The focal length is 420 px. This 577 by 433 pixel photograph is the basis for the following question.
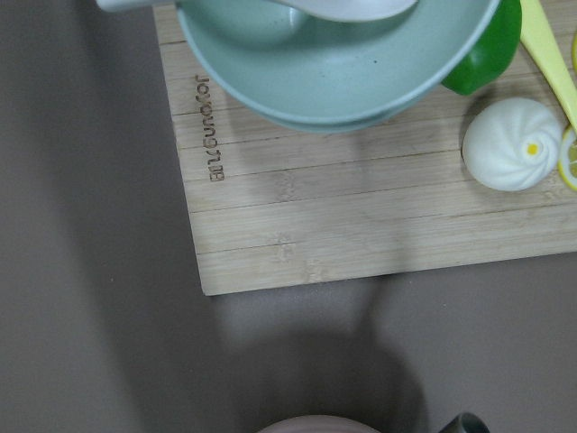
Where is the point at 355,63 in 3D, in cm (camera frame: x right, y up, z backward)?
(3.4, 7.8, -21.5)

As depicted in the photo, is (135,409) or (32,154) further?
(135,409)

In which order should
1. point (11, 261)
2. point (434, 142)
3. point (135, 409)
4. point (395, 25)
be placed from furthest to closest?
point (135, 409) → point (11, 261) → point (434, 142) → point (395, 25)

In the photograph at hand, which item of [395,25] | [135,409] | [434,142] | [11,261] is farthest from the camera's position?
[135,409]

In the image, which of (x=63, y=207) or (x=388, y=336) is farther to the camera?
(x=388, y=336)

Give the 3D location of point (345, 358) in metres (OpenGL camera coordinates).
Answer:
(0.045, -0.116, -0.338)

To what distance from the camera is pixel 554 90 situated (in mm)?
276

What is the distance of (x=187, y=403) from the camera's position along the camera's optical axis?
1.129ft

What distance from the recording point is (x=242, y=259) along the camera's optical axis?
0.996 feet

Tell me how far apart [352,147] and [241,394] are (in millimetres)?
219

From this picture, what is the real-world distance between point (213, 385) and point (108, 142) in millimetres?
207

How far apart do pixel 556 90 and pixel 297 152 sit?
17.6cm

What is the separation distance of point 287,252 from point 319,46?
0.143 meters

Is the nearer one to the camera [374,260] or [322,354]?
[374,260]

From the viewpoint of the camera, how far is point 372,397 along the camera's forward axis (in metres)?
0.346

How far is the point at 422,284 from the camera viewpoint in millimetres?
325

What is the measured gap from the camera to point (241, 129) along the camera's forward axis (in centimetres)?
28.3

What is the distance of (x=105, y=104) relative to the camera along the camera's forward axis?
0.951ft

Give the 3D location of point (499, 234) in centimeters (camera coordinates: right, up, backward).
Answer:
(15.3, -1.4, -30.4)

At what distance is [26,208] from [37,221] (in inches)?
0.46

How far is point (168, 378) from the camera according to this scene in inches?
13.33

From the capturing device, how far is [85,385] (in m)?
0.338

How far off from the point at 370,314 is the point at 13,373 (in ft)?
0.955
